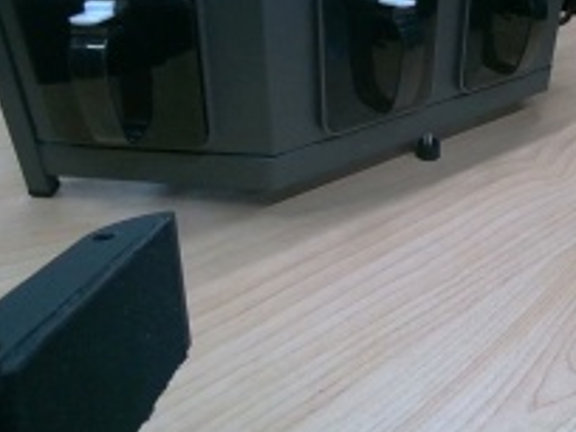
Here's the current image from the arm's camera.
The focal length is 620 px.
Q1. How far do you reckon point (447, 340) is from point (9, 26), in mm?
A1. about 306 millimetres

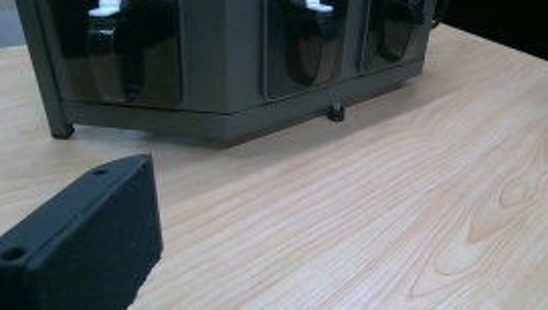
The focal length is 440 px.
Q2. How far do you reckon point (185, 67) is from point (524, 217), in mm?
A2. about 320 millimetres

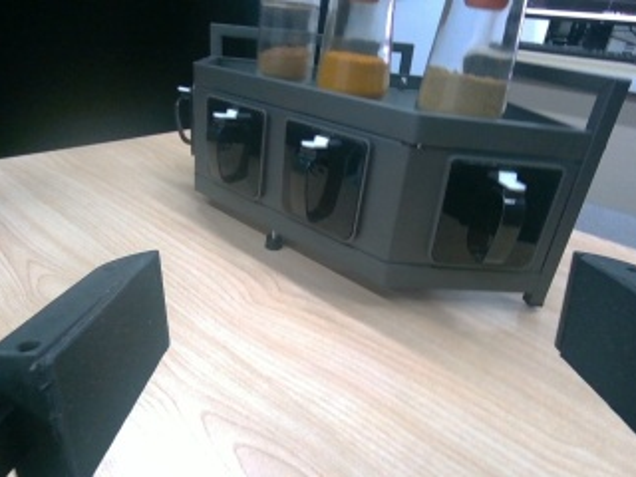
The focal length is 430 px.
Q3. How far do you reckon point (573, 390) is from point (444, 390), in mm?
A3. about 83 millimetres

